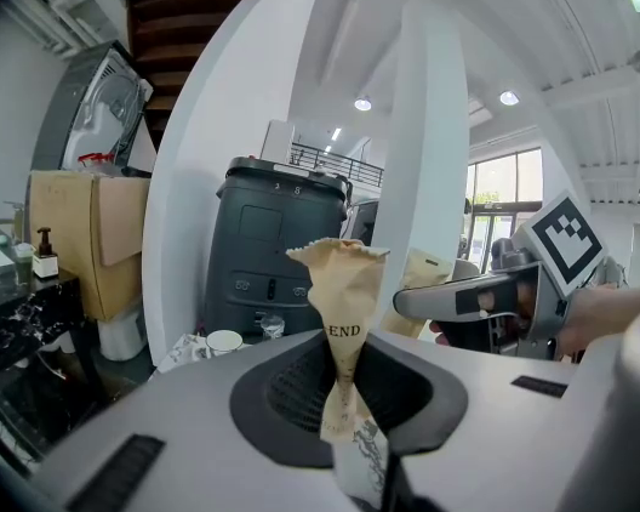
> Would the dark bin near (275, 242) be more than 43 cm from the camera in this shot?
Yes.
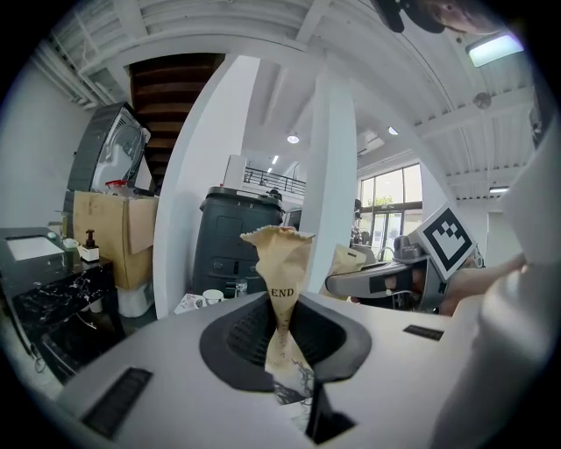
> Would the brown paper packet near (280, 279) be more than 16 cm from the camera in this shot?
No.
